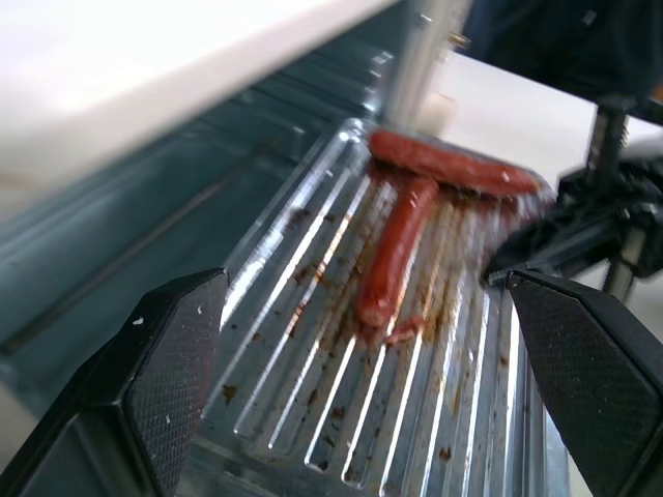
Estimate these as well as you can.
Check whether the ridged tray at column 393, row 414 lies at a greater depth than the spot at column 622, row 472.
Answer:
Yes
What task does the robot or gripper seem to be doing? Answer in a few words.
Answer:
Handling sausages on a tray
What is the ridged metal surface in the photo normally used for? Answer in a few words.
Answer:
Cooking or holding food
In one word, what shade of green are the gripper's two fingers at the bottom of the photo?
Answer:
Black
